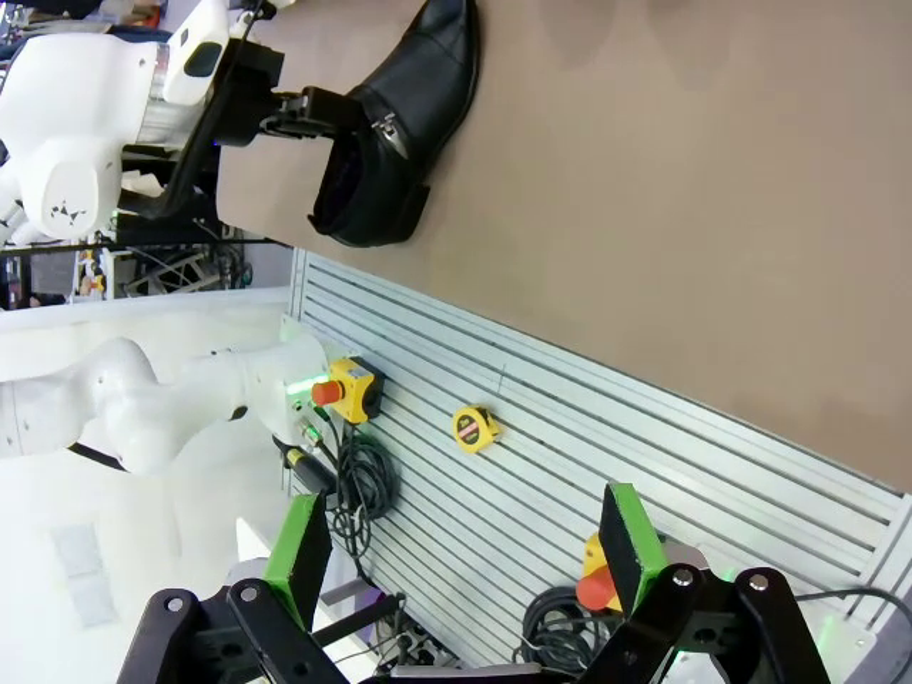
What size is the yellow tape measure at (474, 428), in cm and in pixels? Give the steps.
Physical size ≈ 5.9 cm
Opposite edges: (460, 409), (488, 446)
Size in the image = √((488 - 460)² + (446 - 409)²) = 46 px
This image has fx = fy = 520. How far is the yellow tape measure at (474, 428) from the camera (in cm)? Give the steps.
Depth = focal length × physical size / size in the image = 520 × 5.9 / 46 = 66.7 cm
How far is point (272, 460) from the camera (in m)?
1.993
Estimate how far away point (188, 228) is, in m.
2.510
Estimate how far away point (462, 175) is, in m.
0.461
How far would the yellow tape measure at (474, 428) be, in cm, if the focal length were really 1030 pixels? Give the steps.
Depth = focal length × physical size / size in the image = 1030 × 5.9 / 46 = 132.1 cm
